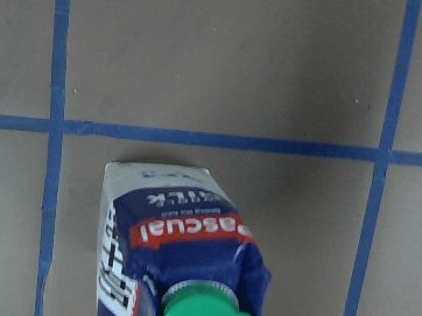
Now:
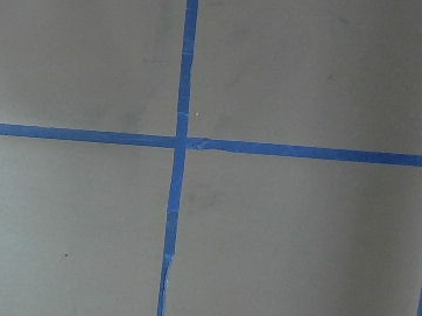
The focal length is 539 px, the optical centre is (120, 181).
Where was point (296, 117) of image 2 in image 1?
[199, 96]
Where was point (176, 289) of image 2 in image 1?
[55, 302]
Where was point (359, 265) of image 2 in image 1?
[274, 274]
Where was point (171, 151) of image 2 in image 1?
[45, 136]
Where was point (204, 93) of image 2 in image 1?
[84, 65]
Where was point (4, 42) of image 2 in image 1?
out of view
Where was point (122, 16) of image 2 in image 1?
out of view
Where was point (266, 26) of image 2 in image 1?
out of view
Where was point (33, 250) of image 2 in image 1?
out of view
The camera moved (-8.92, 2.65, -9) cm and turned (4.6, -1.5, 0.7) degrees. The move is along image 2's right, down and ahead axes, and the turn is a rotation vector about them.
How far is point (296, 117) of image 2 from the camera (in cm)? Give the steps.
In image 1: (199, 96)
Lens distortion: small
Without the rotation = (199, 96) rotated by (-4.6, 1.5, -0.7) degrees = (212, 139)
Disparity in x = 212 - 296 = -84 px
Pixels from centre = 212 - 120 = 92 px
Depth = (focal length * move right - pixels from centre * move ahead) / disparity = (539 * (-8.92) - 92 * (-9)) / (-84) = (-4807.88 - (-828)) / (-84) = -3979.88 / (-84) = 47.4 cm
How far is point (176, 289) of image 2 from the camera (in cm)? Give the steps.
In image 1: (55, 302)
Lens distortion: small
Without the rotation = (55, 302) rotated by (-4.6, 1.5, -0.7) degrees = (70, 349)
Disparity in x = 70 - 176 = -106 px
Pixels from centre = 70 - 120 = -50 px
Depth = (focal length * move right - pixels from centre * move ahead) / disparity = (539 * (-8.92) - (-50) * (-9)) / (-106) = (-4807.88 - 450) / (-106) = -5257.88 / (-106) = 49.6 cm
